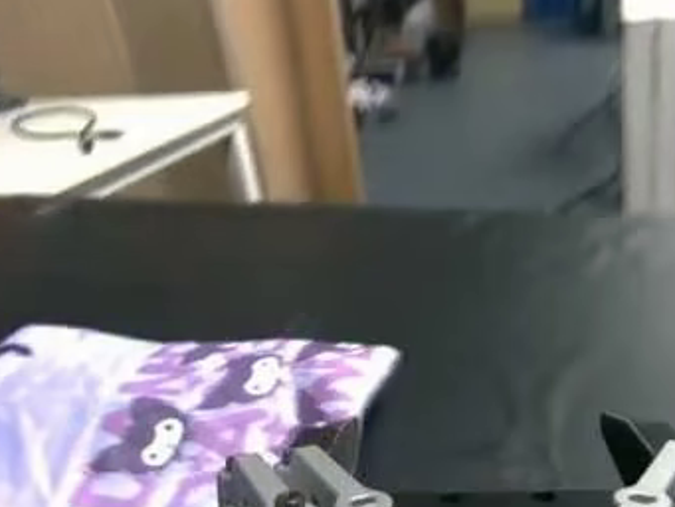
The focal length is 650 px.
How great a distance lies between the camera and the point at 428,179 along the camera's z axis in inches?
122.67

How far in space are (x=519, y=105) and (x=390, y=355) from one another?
3968mm

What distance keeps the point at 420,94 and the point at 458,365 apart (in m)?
4.500

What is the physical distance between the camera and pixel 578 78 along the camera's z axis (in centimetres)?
448.7

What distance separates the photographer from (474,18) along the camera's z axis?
7291 millimetres

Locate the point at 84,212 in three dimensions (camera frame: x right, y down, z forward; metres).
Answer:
(-0.295, -0.047, 0.840)

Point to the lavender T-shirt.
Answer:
(109, 436)

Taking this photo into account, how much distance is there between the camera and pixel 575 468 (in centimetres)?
33.0

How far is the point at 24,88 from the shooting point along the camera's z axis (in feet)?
8.581

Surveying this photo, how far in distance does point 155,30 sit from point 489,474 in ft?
7.297

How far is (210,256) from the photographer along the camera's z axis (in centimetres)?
66.4

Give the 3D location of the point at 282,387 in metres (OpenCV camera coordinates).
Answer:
(-0.028, 0.072, 0.359)

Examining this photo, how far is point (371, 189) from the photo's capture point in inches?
121.83

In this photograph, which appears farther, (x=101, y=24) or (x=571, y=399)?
(x=101, y=24)

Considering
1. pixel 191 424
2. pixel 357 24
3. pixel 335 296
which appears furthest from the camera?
pixel 357 24

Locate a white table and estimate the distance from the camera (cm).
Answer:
[109,137], 119.4 cm

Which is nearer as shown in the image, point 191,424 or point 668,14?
point 191,424

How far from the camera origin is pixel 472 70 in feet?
16.989

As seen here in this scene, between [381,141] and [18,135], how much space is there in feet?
8.682

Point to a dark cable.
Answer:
(54, 123)
